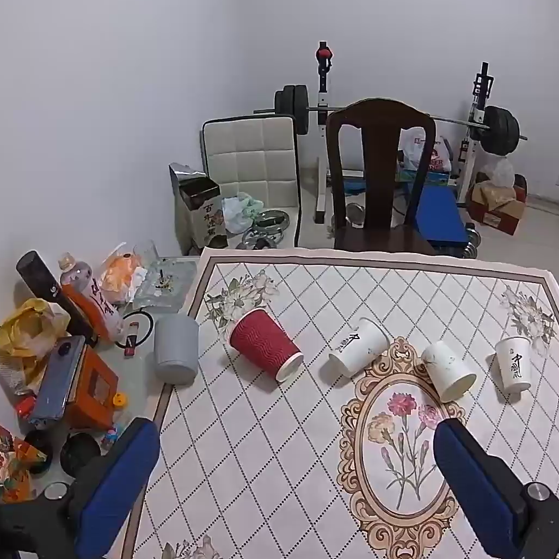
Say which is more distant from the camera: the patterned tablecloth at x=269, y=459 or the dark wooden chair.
dark wooden chair
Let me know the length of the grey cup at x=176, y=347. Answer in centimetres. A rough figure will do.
13
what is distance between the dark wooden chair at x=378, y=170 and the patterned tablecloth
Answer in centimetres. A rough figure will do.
112
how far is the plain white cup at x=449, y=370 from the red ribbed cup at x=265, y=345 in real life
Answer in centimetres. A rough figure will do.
30
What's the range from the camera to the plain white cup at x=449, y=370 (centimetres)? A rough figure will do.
50
